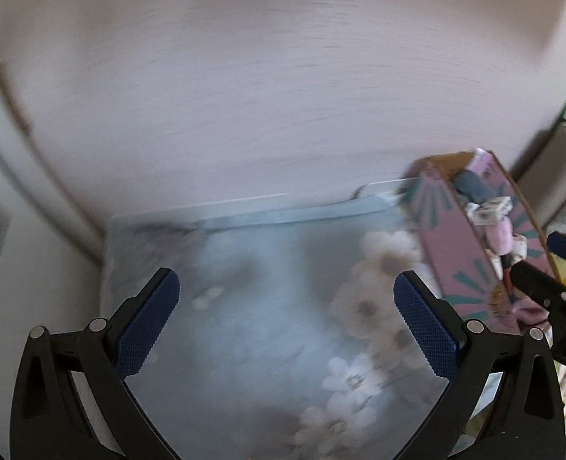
Depth comparison between the point at 383,227 and the point at 384,299: which is farther?
1: the point at 383,227
2: the point at 384,299
Answer:
1
What is the depth value of the mat at pixel 254,302?
1: 21.6 centimeters
2: 32.8 centimeters
3: 14.2 centimeters
Answer:
2
Let me know the depth of the point at 113,58.
1: 14.1 centimeters
2: 29.4 centimeters
Answer:
1
i need the depth for the point at 92,180
1: 24.6 centimeters
2: 13.8 centimeters
Answer:
1
Using depth, how far is the mat at pixel 254,302 from the point at 92,180?
1: 16.0 centimeters
2: 26.3 centimeters
3: 43.3 centimeters
Answer:
2
checking depth order, the point at 359,105 or the point at 377,162 nearer the camera?
1: the point at 359,105
2: the point at 377,162
Answer:
1
